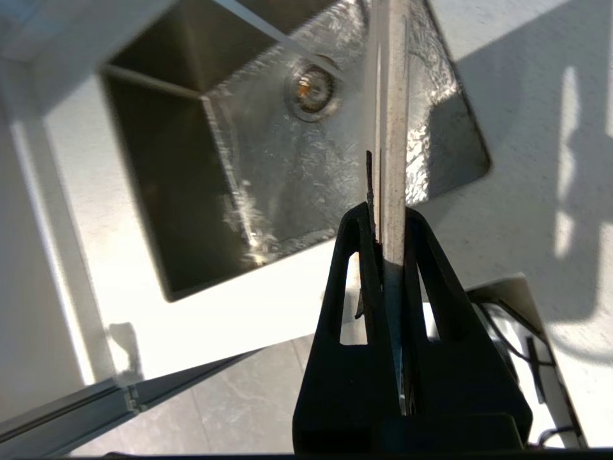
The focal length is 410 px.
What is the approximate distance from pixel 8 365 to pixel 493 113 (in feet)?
2.457

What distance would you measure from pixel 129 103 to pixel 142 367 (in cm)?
45.0

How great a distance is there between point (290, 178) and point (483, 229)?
0.438 metres

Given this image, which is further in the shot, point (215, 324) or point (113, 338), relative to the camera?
point (113, 338)

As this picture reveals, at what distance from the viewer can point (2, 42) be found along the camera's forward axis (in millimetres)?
773

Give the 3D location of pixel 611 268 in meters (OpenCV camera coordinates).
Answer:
(0.262, 0.033, 0.327)

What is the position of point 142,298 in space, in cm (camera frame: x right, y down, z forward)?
(-26.7, 11.3, 70.0)

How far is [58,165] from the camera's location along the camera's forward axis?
2.625 ft

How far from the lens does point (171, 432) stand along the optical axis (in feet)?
7.108

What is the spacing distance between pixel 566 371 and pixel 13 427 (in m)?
0.743

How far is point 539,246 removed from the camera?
0.356 m

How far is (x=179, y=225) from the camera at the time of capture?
73.6 cm

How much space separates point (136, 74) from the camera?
0.752m

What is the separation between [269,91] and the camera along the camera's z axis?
777 millimetres

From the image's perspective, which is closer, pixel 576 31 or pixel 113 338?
pixel 576 31

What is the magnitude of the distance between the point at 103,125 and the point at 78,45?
155mm

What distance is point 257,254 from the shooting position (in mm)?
815

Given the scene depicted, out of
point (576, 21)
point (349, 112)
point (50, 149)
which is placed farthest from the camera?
point (50, 149)

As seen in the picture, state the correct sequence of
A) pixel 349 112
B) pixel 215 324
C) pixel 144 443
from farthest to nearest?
pixel 144 443, pixel 349 112, pixel 215 324

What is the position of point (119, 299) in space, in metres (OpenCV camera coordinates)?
(-0.319, 0.120, 0.732)

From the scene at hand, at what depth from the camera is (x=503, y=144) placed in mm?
366

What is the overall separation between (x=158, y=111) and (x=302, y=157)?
0.918 feet

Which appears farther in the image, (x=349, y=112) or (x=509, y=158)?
(x=349, y=112)
